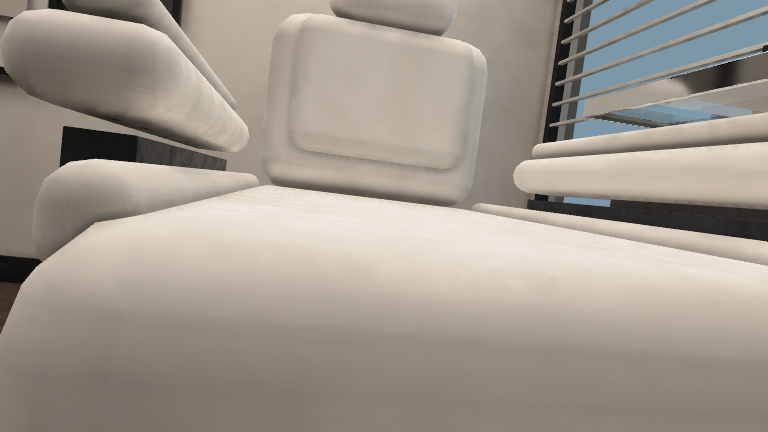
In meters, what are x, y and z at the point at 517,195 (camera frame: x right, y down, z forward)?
(0.784, -0.120, 2.974)

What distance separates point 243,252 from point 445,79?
1456 mm

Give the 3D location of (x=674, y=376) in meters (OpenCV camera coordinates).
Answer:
(0.190, 0.105, 0.331)

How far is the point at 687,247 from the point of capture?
2.649ft

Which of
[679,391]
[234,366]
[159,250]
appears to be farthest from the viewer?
[679,391]

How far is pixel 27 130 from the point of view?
249.7cm

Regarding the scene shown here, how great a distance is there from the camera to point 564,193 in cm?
130.5

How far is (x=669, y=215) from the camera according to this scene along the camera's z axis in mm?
953

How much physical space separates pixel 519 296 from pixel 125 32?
0.464 m

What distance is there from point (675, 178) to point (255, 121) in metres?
2.201

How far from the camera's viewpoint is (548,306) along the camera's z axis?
0.334m

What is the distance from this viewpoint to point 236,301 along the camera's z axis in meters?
0.288

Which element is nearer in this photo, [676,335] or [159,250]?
[159,250]

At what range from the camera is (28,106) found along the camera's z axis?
98.04 inches

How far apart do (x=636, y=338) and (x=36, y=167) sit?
2.908 m

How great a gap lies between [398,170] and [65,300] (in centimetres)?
145.0

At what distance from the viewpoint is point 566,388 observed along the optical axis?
314mm

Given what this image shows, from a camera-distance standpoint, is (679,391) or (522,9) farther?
(522,9)

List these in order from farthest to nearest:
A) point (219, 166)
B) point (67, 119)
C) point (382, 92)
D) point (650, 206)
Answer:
point (67, 119) > point (382, 92) > point (219, 166) > point (650, 206)

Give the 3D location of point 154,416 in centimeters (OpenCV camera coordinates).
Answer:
(-12.1, 10.6, 26.8)

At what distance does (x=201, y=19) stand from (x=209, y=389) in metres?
2.709

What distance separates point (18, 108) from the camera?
8.147 ft

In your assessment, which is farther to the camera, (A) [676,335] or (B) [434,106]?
(B) [434,106]
